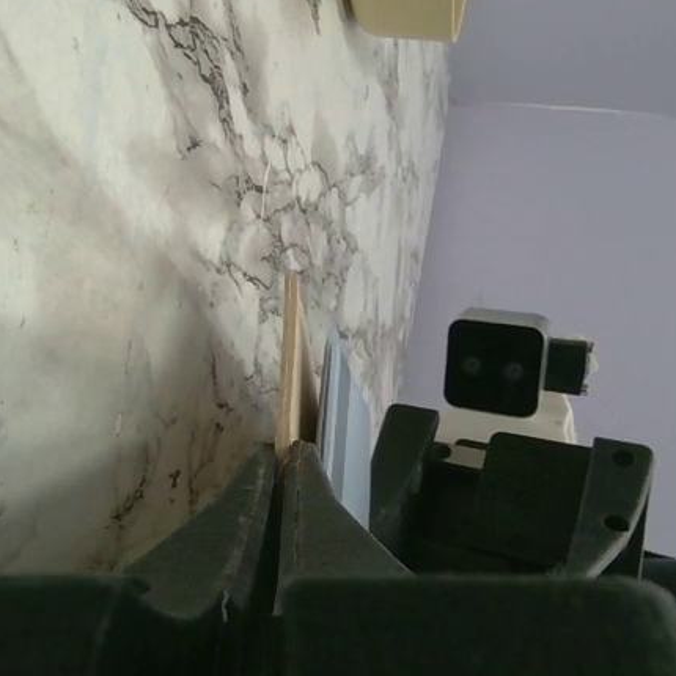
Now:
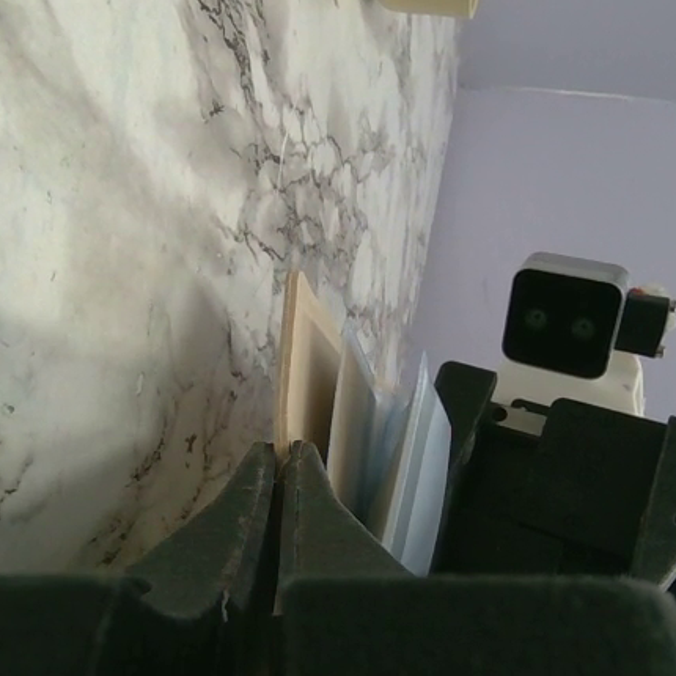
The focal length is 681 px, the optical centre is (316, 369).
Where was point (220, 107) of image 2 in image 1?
[198, 142]
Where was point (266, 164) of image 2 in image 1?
[248, 194]
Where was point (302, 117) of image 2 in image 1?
[285, 145]
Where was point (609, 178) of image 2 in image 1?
[601, 191]
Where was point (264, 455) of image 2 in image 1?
on the gripper
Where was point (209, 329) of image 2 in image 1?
[192, 362]
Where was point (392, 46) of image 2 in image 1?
[378, 69]
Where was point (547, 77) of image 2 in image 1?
[538, 93]
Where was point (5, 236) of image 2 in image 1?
out of view
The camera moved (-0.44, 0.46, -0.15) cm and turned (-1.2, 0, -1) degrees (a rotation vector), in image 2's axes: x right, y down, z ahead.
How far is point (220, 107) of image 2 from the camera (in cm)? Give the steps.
In image 1: (198, 142)
Lens distortion: small
Without the rotation = (198, 142) rotated by (1.2, 0, 1) degrees = (201, 124)
Shift in x = 201 - 220 = -19 px
Pixels from centre = 201 - 316 = -115 px
Depth = (focal length * move right - pixels from centre * move ahead) / shift = (681 * (-0.44) - (-115) * (-0.15)) / (-19) = (-299.64 - 17.25) / (-19) = -316.89 / (-19) = 16.7 cm
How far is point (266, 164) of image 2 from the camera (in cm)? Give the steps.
In image 1: (248, 194)
Lens distortion: small
Without the rotation = (248, 194) rotated by (1.2, 0, 1) degrees = (251, 178)
Shift in x = 251 - 266 = -15 px
Pixels from centre = 251 - 316 = -65 px
Depth = (focal length * move right - pixels from centre * move ahead) / shift = (681 * (-0.44) - (-65) * (-0.15)) / (-15) = (-299.64 - 9.75) / (-15) = -309.39 / (-15) = 20.6 cm
